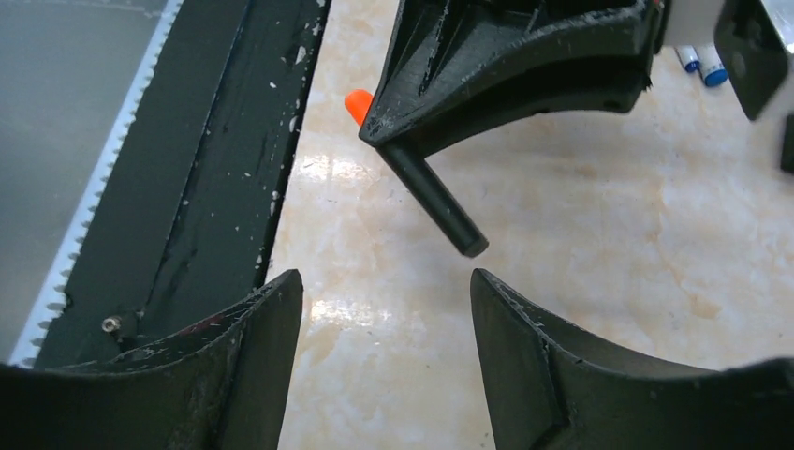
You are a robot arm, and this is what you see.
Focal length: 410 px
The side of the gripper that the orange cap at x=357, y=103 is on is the left.
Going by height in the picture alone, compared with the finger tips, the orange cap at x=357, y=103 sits higher.
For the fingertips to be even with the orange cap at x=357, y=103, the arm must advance 107 mm.
